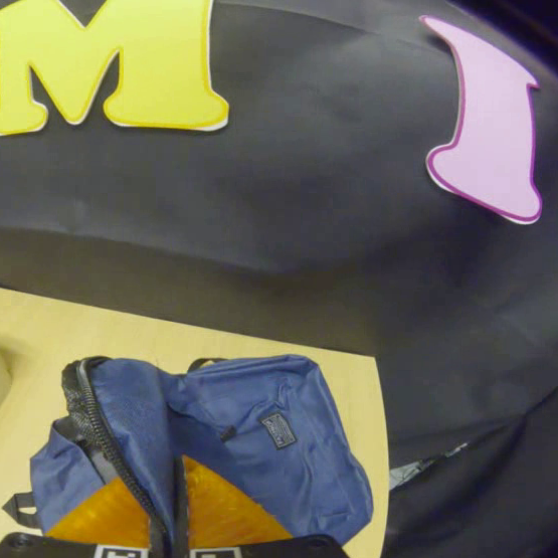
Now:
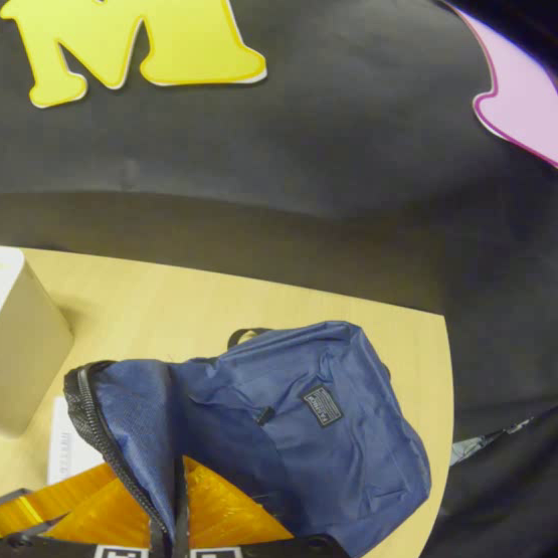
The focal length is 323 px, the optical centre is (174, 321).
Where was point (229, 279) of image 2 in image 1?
[166, 323]
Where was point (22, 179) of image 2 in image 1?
out of view
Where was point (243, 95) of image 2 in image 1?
[200, 142]
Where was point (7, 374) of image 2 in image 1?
out of view
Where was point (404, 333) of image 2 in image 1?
[337, 373]
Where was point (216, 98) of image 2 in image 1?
[174, 145]
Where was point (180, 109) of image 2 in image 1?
[137, 153]
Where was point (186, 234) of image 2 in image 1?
[127, 279]
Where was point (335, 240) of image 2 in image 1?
[273, 290]
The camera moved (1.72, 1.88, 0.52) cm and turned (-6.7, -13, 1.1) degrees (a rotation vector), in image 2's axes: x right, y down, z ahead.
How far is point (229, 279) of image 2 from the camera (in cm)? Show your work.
Same point in image 1: (166, 323)
Lens distortion: too large to triangulate
Estimated depth: about 49.7 cm
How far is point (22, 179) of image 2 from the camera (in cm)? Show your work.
Same point in image 1: out of view, so can't triangulate
Estimated depth: about 47.8 cm
